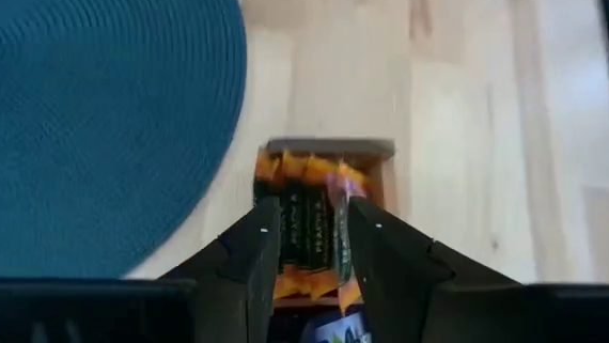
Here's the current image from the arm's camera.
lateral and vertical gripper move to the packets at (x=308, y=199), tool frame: right by 0.001m and down by 0.023m
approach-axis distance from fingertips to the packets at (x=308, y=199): 0.055m
